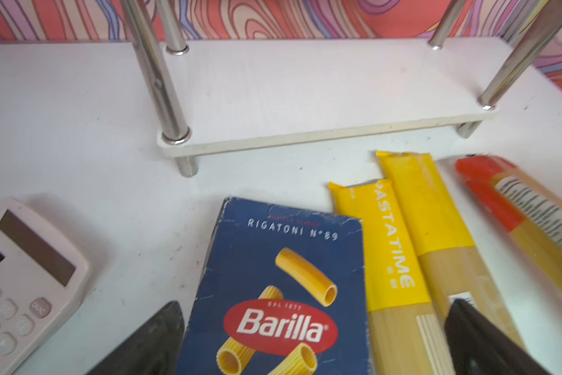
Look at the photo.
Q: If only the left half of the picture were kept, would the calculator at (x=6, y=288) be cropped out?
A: no
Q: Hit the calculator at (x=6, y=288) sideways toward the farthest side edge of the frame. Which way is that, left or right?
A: right
